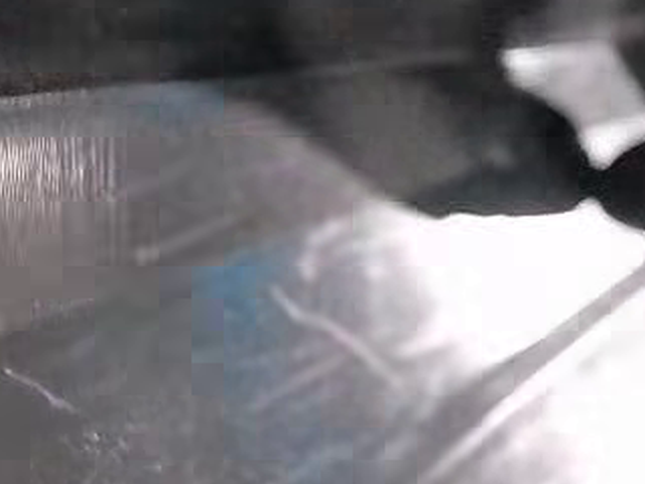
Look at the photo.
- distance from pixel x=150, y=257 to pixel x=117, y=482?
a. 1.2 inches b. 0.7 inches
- a
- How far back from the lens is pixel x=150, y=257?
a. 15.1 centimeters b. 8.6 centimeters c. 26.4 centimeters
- b
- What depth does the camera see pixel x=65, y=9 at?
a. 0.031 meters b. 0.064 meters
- b
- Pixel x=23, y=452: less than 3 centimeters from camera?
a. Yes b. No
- b
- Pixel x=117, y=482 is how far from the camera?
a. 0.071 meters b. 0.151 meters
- a
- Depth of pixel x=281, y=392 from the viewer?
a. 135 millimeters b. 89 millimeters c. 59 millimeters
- b
